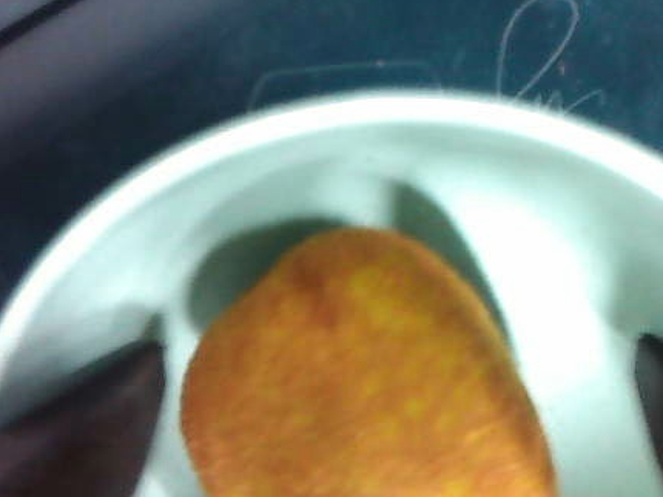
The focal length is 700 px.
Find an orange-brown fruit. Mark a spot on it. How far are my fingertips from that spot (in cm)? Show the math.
Where the fingertips would meet: at (408, 357), depth ≈ 12.3 cm
Orange-brown fruit: at (361, 397), depth ≈ 10.6 cm
Forward = object depth - fingertip depth = 10.6 - 12.3 = -1.7 cm
Right of the fingertips ≈ -0.7 cm
Down from the fingertips ≈ 0.2 cm
Distance = sqrt(forward^2 + right^2 + down^2) = sqrt((-1.7)^2 + (-0.7)^2 + 0.2^2) = 1.8 cm
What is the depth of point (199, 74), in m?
0.150
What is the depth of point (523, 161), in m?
0.130
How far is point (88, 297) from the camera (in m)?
0.107
